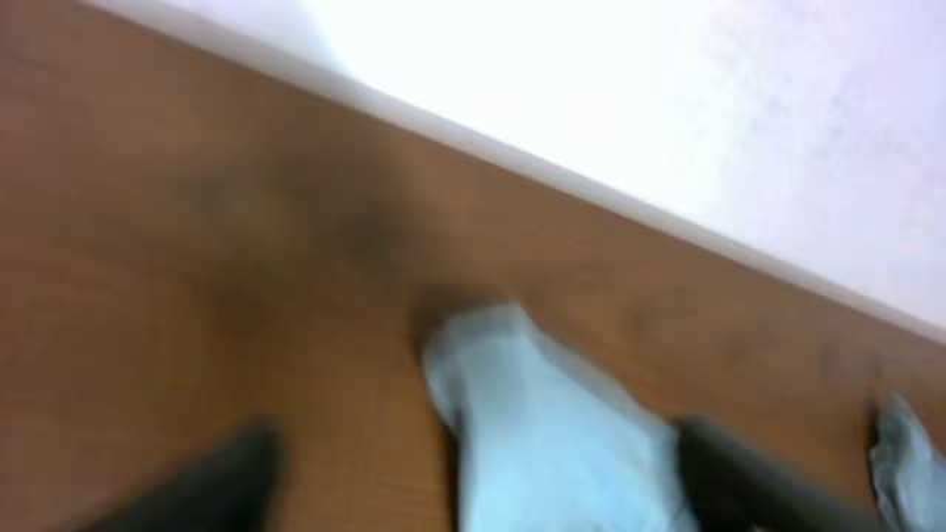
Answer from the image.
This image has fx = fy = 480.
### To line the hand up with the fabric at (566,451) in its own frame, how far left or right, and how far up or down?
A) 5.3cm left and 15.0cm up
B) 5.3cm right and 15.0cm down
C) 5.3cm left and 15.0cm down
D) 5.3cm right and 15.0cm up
B

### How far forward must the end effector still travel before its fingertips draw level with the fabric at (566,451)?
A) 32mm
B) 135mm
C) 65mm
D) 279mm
B

